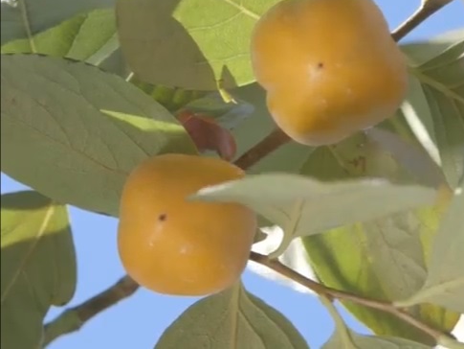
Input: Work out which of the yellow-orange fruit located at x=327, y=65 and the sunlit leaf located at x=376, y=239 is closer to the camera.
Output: the yellow-orange fruit
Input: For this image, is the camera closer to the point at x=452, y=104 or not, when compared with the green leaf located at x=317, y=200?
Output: no
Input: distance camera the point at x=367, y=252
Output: 0.790m
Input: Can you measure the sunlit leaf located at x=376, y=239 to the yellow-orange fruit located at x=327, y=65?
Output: 0.194m
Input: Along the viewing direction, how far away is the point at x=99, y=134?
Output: 0.645m
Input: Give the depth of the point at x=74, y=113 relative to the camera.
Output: 0.634m
